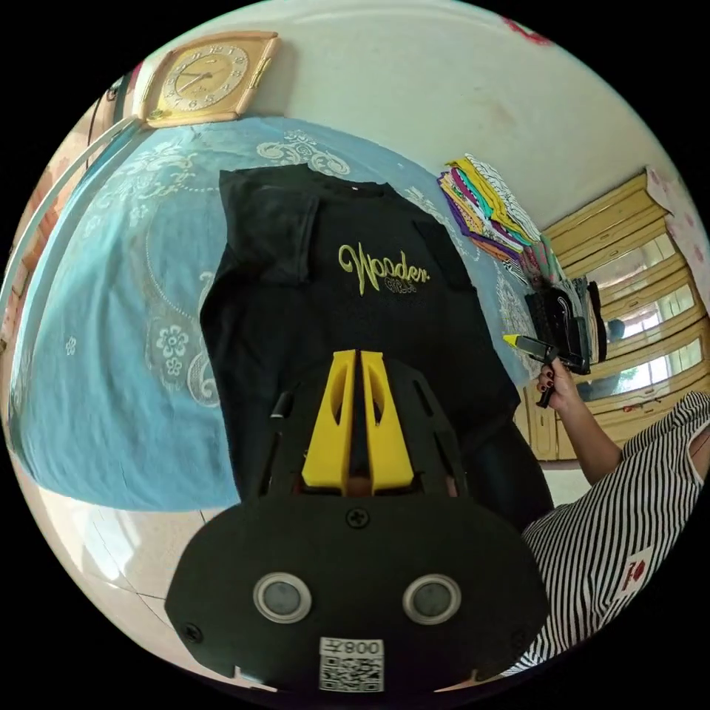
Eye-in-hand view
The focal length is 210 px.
How far away from the viewer does point [532, 431] sit? No need to be exact. Tell me briefly.
Point [532, 431] is at a depth of 1657 mm.
ok so point [442, 306] and point [257, 231], which one is further away from the camera in this shot
Use a full sentence.
Between point [442, 306] and point [257, 231], the greater distance from the camera belongs to point [442, 306].
Give me the direct distance from point [417, 300] to point [532, 431]. No need to be exact. Tell me briefly.
The 3D distance between point [417, 300] and point [532, 431] comes to 2282 mm.
Give me the depth of point [417, 300]. No need to be exact. Tell me briefly.
The camera depth at point [417, 300] is 448 mm.
Of point [416, 343] and point [174, 353], which is a longer way from the camera? Use a full sentence.
Between point [416, 343] and point [174, 353], the greater distance from the camera belongs to point [416, 343].
How far does point [359, 342] lie from the point of view of this shot? No need to be exact. Tell me briefly.
The camera sees point [359, 342] at a depth of 341 mm.
